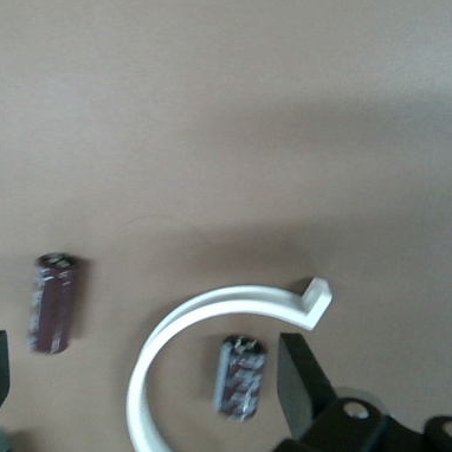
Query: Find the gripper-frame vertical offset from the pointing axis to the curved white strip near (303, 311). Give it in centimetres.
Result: The gripper should go 3.0 centimetres down.
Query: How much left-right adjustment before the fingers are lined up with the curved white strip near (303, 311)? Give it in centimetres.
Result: I'd say 9.4 centimetres right.
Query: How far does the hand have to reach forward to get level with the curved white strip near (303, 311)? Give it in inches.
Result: 4.9 inches ahead.
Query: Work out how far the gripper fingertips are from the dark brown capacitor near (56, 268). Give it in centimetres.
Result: About 15.3 centimetres.
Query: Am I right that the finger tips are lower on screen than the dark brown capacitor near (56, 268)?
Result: Yes.
